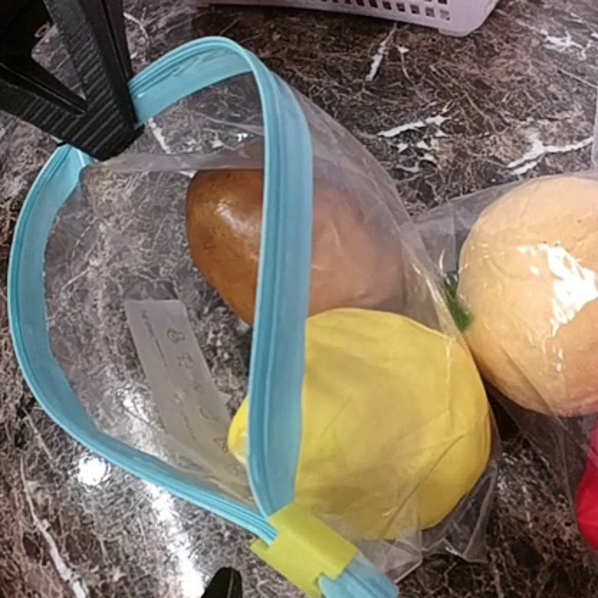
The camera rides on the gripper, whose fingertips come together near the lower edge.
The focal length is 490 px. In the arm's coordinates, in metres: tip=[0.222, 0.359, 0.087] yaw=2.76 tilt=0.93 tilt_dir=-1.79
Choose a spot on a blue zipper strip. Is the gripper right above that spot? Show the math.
Blue zipper strip: at (364, 595)
Spot straight below the gripper: (337, 580)
Gap right in the picture ~ 0.017 m
Gap up in the picture ~ -0.001 m
Picture right, in the arm's axes = (cos(yaw), sin(yaw)) = (cos(2.76), sin(2.76)) = (-0.928, 0.372)
Picture up, in the arm's axes = (-sin(yaw), cos(yaw)) = (-0.372, -0.928)
Move = gap right * picture right + gap up * picture up = 0.017 * (-0.928, 0.372) + (-0.001) * (-0.372, -0.928) = (-0.015, 0.007) m
Goal = tip + move = (0.222, 0.359) + (-0.015, 0.007) = (0.207, 0.366) m
Length of the move = sqrt((-0.015)**2 + 0.007**2) = 0.017 m
Lined up (within 0.02 m)? 0.017 < 0.02, so yes
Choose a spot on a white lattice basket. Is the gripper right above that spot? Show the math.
White lattice basket: at (453, 13)
Spot straight below the gripper: (337, 580)
Gap right in the picture ~ 0.095 m
Gap up in the picture ~ 0.301 m
Picture right, in the arm's axes = (cos(yaw), sin(yaw)) = (cos(2.76), sin(2.76)) = (-0.928, 0.372)
Picture up, in the arm's axes = (-sin(yaw), cos(yaw)) = (-0.372, -0.928)
Move = gap right * picture right + gap up * picture up = 0.095 * (-0.928, 0.372) + 0.301 * (-0.372, -0.928) = (-0.200, -0.244) m
Goal = tip + move = (0.222, 0.359) + (-0.200, -0.244) = (0.022, 0.115) m
Length of the move = sqrt((-0.200)**2 + (-0.244)**2) = 0.315 m
Lined up (within 0.02 m)? 0.315 >= 0.02, so no
